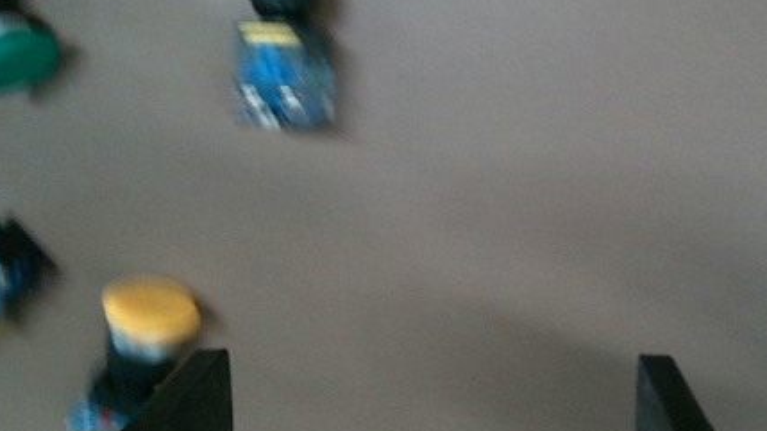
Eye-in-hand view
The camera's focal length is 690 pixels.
The approach depth from the fingertips to the yellow button at (149, 310) is about 5 inches.
The left-right offset of the yellow button at (149, 310) with respect to the end effector is 5 inches to the left.
